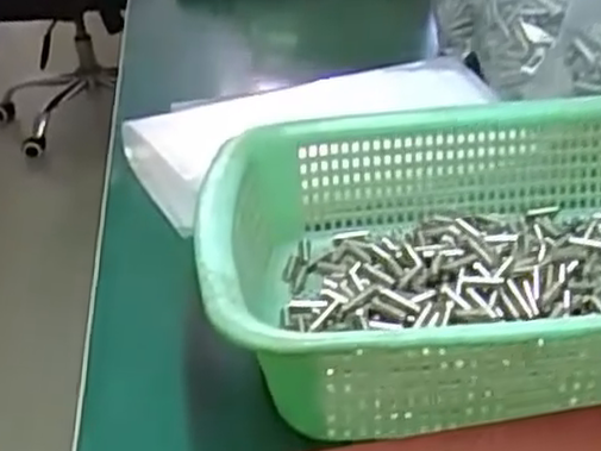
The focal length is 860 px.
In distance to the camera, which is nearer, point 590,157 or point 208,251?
point 208,251

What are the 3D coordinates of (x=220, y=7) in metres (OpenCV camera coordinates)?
(-0.099, -0.274, 1.093)

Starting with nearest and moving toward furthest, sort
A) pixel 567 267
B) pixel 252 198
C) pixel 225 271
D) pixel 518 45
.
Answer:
1. pixel 225 271
2. pixel 567 267
3. pixel 252 198
4. pixel 518 45

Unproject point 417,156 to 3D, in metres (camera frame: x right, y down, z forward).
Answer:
(0.069, -0.040, 0.499)

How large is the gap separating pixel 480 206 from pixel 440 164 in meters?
0.04

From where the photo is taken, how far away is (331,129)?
496mm

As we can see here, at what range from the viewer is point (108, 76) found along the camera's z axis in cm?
267.6

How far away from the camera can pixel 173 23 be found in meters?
1.12

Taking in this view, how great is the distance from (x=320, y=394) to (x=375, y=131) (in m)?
0.20

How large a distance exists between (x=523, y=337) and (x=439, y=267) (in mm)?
127

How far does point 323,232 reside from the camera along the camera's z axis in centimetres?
50.7

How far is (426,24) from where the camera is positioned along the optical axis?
1.12m

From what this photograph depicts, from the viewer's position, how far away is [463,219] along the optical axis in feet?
1.63

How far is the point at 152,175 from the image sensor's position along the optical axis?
0.60 metres

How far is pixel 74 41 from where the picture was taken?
2541 millimetres

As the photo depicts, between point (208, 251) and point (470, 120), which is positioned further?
point (470, 120)

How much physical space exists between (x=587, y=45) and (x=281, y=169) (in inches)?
8.86

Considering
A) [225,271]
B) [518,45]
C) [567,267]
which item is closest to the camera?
[225,271]

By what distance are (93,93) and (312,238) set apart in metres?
2.31

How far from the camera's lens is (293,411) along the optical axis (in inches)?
13.85

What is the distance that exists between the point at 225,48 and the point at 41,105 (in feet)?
6.01

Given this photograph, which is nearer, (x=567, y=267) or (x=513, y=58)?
(x=567, y=267)

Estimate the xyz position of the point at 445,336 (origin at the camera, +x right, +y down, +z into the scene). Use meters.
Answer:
(0.052, 0.039, 0.301)
